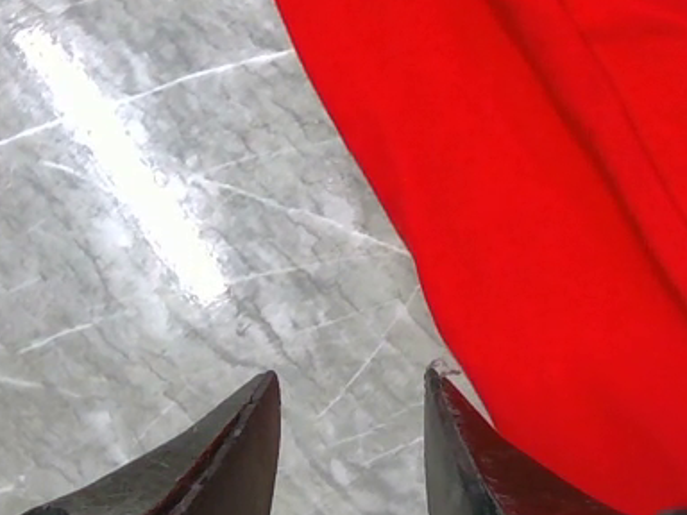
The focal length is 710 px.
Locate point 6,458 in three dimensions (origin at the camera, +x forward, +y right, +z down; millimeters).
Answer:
(265, -127, 76)

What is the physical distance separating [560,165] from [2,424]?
0.223 metres

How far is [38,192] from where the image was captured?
0.268 m

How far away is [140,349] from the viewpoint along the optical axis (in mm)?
258

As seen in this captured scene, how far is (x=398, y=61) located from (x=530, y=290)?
8.8 centimetres

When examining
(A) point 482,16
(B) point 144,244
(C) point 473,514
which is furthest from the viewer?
(B) point 144,244

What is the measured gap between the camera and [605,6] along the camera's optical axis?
230 millimetres

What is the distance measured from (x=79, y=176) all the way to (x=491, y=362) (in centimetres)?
16.3

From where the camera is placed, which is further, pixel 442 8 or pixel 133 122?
pixel 133 122

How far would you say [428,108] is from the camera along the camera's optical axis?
23.8 centimetres

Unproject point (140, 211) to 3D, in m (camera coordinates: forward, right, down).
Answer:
(0.261, -0.074, -0.016)

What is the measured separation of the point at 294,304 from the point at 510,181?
0.085m

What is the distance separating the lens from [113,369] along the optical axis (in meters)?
0.259

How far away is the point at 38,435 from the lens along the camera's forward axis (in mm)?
263

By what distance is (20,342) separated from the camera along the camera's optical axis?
0.266m

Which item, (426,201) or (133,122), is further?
(133,122)

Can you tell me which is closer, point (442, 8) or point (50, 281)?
point (442, 8)

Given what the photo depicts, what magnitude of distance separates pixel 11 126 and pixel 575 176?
20.5 centimetres

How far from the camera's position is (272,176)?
0.253 metres

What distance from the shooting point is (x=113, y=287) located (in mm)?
261

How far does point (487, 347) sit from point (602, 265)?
4.6cm

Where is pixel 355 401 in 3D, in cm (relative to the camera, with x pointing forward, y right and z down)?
(24.3, 0.4, 5.0)

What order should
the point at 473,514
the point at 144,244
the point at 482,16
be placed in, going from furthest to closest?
the point at 144,244
the point at 482,16
the point at 473,514
